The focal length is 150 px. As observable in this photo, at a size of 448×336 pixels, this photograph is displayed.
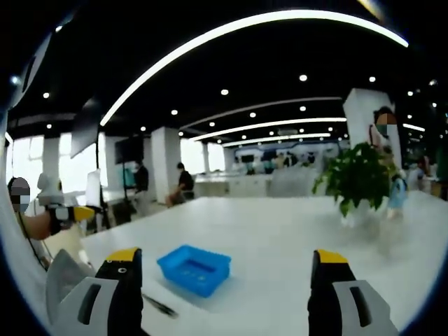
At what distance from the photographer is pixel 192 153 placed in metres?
4.997

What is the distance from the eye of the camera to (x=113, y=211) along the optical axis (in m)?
2.059

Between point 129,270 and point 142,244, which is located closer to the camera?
point 129,270

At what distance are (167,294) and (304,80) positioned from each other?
306.9 cm

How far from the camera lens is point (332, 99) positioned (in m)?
2.421

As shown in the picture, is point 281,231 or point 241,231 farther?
point 241,231

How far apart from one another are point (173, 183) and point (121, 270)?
13.736 feet

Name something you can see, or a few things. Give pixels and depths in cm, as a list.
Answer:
- container (194,268): 36.2 cm

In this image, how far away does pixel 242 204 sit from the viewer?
1.059 m

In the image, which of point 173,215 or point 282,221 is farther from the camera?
point 173,215

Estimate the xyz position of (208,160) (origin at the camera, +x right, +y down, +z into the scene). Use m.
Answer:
(-0.614, -0.612, 4.981)

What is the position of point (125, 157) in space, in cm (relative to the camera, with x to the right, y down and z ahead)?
(-133.5, -27.7, 162.9)

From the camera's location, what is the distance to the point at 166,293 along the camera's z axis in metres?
0.253

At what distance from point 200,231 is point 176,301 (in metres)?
0.413

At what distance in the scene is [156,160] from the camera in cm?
391.0

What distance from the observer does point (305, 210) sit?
0.757m

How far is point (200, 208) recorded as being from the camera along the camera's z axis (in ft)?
3.454

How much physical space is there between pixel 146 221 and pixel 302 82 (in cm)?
332.8
